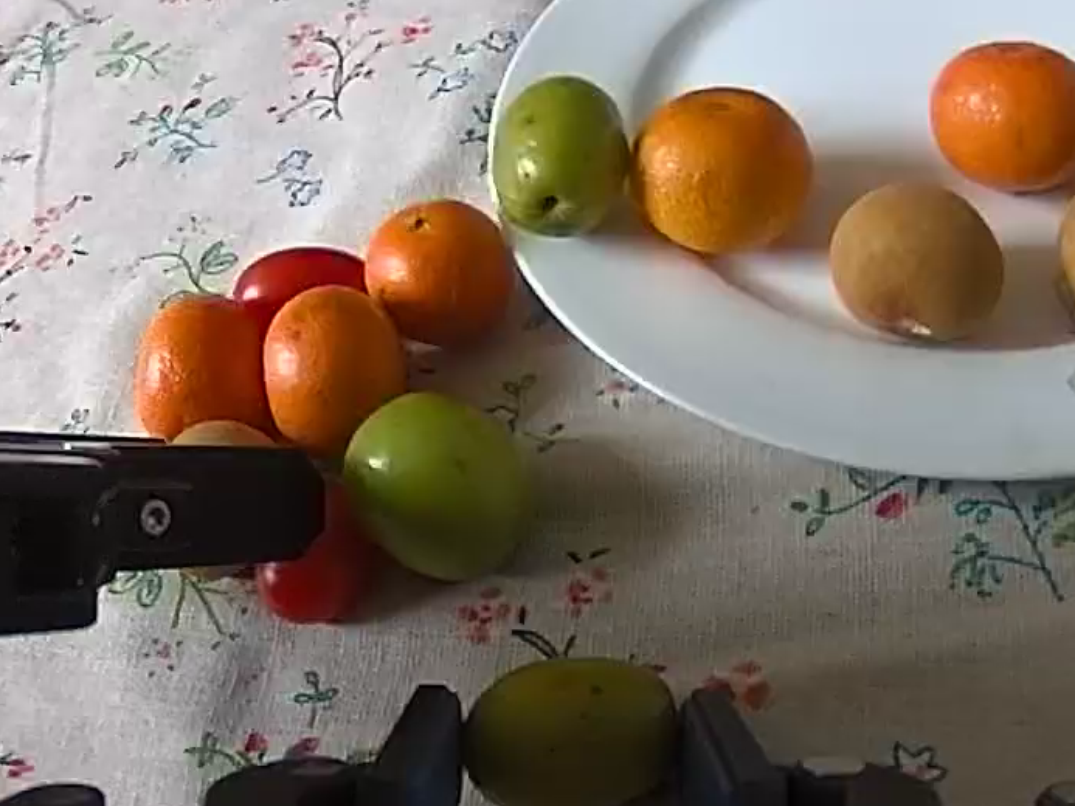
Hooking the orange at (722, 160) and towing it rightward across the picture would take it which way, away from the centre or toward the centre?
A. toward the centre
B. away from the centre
B. away from the centre
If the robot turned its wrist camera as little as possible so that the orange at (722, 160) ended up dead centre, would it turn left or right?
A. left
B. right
B. right
